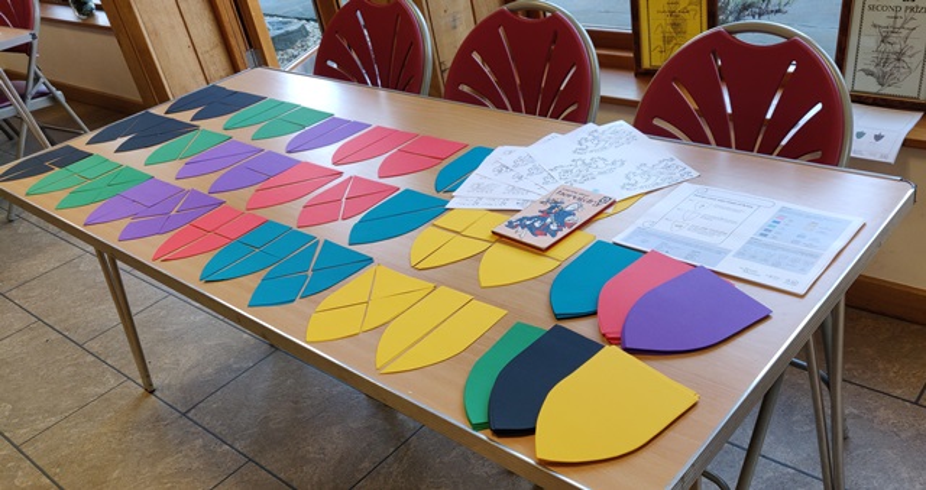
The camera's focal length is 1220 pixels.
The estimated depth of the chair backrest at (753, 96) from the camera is 236.6cm.
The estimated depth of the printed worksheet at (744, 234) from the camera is 199.5cm.
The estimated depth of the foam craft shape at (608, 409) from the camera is 170.7cm.
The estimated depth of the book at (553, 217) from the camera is 213.5cm.
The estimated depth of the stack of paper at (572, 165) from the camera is 231.3cm.
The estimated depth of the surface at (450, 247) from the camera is 211.9cm.
